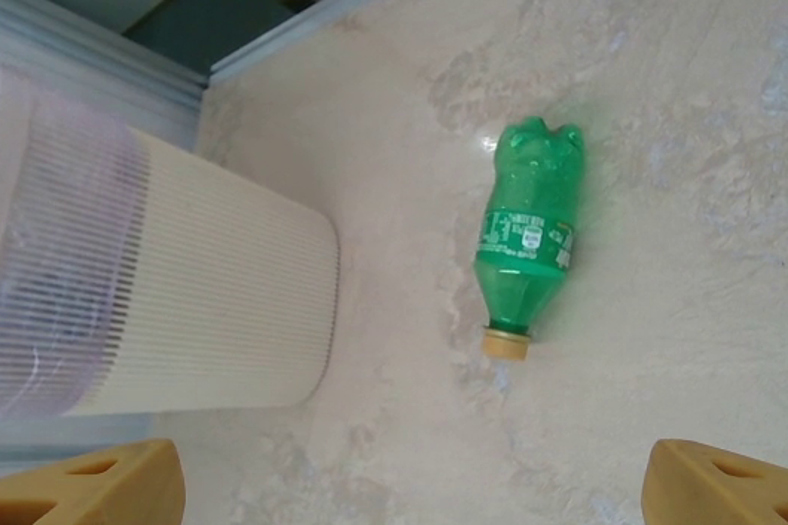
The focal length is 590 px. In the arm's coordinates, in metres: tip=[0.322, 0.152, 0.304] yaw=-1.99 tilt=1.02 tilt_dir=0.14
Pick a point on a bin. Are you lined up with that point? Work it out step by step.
Bin: pixel (189, 287)
Spot straight below the gripper: (782, 462)
Error right in the image ≈ -0.353 m
Error up in the image ≈ 0.127 m
Image right, in the arm's axes = (cos(yaw), sin(yaw)) = (cos(-1.99), sin(-1.99)) = (-0.407, -0.913)
Image up, in the arm's axes = (-sin(yaw), cos(yaw)) = (0.913, -0.407)
Move = error right × image right + error up × image up = -0.353 × (-0.407, -0.913) + 0.127 × (0.913, -0.407) = (0.260, 0.271) m
Target = tip + move = (0.322, 0.152) + (0.260, 0.271) = (0.582, 0.423) m
Distance to move = √(0.260² + 0.271²) = 0.376 m
Lined up (within 0.02 m)? 0.376 ≥ 0.02, so no
